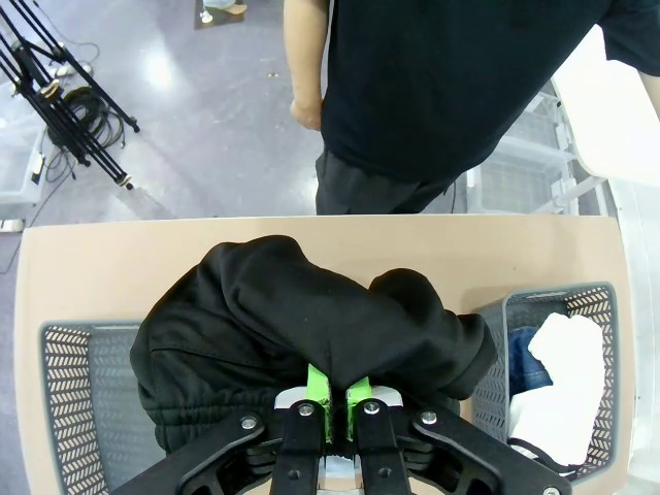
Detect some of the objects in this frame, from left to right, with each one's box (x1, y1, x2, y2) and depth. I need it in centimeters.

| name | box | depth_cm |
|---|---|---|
| clear plastic bin | [0, 84, 44, 204] | 136.7 |
| gray plastic basket | [42, 324, 164, 495] | 46.6 |
| black coiled cable | [47, 87, 125, 148] | 153.3 |
| clear plastic bin | [467, 93, 574, 214] | 164.0 |
| gray plastic basket | [472, 283, 619, 481] | 48.8 |
| blue denim clothing | [508, 327, 553, 398] | 44.8 |
| white cloth | [509, 314, 605, 467] | 36.9 |
| white table | [535, 27, 660, 213] | 70.5 |

